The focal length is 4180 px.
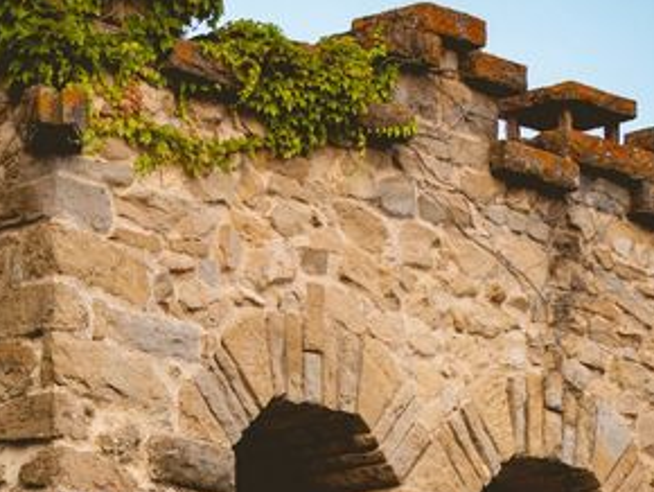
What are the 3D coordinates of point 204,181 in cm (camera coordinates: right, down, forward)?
(-52, -27, 1780)

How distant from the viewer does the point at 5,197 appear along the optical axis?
1732cm

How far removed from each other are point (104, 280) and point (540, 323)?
2.79 metres

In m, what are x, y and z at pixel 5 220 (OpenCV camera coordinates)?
(-1.33, -0.11, 17.29)

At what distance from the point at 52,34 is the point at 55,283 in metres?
1.06

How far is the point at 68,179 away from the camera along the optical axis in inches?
678

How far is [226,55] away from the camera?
708 inches

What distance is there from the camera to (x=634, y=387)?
64.8ft

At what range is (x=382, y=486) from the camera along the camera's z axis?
18.5m

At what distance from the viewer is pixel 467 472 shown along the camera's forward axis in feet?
61.6

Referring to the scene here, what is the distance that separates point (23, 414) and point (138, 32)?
175cm

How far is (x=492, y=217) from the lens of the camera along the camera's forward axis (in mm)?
19175

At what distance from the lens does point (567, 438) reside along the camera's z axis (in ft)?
63.4

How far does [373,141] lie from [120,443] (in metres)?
2.23

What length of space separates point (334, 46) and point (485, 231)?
1.21m

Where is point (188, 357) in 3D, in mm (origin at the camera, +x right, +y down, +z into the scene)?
(-581, 467, 17504)

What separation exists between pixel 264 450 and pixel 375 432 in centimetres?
67

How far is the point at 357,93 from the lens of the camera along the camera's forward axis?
18.4m
